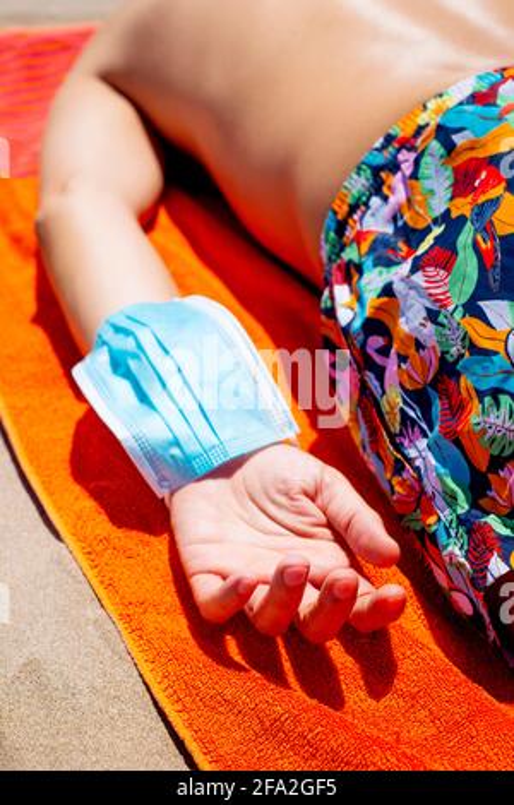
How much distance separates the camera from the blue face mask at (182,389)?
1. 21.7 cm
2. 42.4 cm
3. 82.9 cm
3.
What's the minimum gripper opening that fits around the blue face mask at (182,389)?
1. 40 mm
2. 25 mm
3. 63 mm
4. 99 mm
4.
